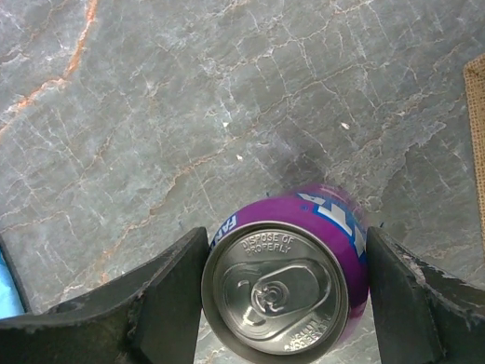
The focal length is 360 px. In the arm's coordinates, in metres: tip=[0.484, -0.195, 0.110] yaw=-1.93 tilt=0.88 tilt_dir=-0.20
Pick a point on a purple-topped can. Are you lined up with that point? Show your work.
Purple-topped can: pixel (284, 284)
Spot straight below the gripper: (287, 235)
Error right in the image ≈ 0.004 m
Error up in the image ≈ -0.013 m
Image right, in the arm's axes = (cos(yaw), sin(yaw)) = (cos(-1.93), sin(-1.93)) = (-0.352, -0.936)
Image up, in the arm's axes = (-sin(yaw), cos(yaw)) = (0.936, -0.352)
Move = error right × image right + error up × image up = 0.004 × (-0.352, -0.936) + (-0.013) × (0.936, -0.352) = (-0.014, 0.001) m
Goal = tip + move = (0.484, -0.195) + (-0.014, 0.001) = (0.470, -0.194) m
Length of the move = √((-0.014)² + 0.001²) = 0.014 m
Lined up (within 0.02 m)? 0.014 < 0.02, so yes
